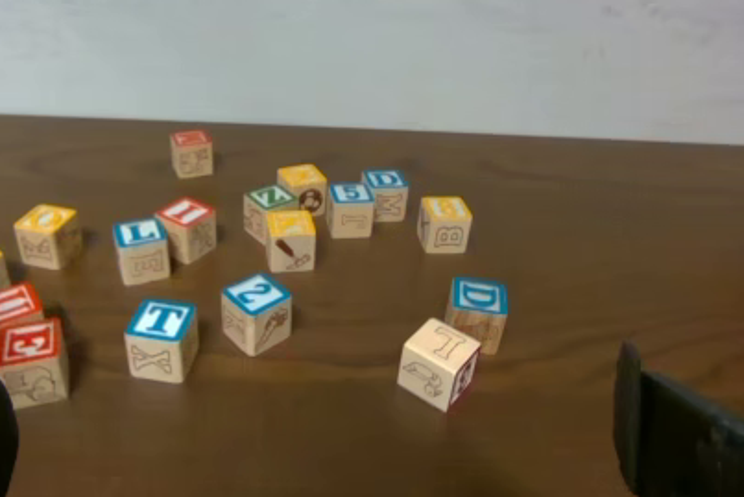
Horizontal move in the image needed to bring the yellow-faced cube at [445, 215] to the ball block at [161, 340]: left.
Sliding the yellow-faced cube at [445, 215] over to the ball block at [161, 340] would move it in the image in this vertical direction: down.
